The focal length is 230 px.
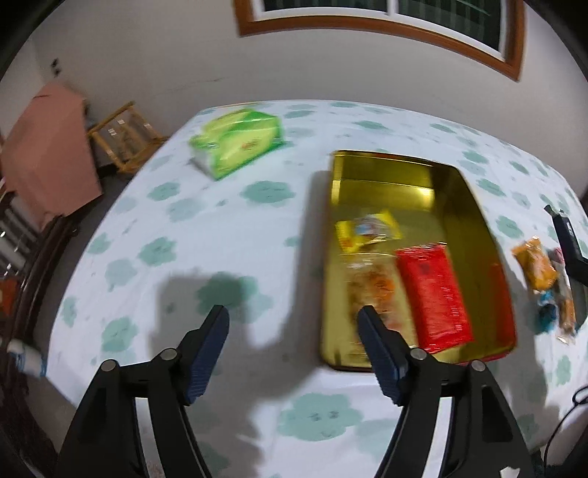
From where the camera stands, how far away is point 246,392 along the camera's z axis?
16.1 centimetres

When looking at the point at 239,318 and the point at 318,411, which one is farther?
the point at 239,318

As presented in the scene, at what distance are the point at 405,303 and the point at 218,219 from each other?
0.23 m

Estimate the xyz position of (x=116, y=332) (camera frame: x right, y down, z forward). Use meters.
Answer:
(-0.209, 0.097, 0.194)

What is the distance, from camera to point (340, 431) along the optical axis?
0.444 feet

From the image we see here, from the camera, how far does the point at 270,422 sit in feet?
0.47

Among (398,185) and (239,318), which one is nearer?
(239,318)

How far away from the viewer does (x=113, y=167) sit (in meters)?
1.60

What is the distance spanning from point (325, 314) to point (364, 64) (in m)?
1.18

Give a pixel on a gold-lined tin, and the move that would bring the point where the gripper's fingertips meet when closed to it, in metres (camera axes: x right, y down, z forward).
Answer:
[473, 206], offset (0.206, -0.085, 0.063)

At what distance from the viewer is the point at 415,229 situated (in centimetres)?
23.6

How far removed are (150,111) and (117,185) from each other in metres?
0.82

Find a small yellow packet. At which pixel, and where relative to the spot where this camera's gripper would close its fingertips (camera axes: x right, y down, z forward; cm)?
[367, 230], offset (7.3, -5.4, 8.1)

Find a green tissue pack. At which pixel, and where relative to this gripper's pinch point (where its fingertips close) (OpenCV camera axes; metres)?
(239,141), offset (-0.080, -0.195, 0.172)

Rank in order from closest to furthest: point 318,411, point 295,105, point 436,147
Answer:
point 318,411
point 436,147
point 295,105

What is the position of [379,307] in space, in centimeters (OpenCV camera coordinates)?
(7.0, 4.7, 17.0)

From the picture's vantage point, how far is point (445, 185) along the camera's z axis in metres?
0.25

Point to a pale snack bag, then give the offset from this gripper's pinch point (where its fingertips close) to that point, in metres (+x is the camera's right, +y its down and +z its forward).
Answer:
[371, 283], offset (0.066, -0.006, 0.052)

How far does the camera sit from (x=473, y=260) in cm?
19.6

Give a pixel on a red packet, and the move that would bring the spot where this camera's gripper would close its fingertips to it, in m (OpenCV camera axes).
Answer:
(433, 294), offset (0.129, 0.006, 0.045)

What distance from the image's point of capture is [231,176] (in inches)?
12.56

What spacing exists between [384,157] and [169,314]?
0.995ft
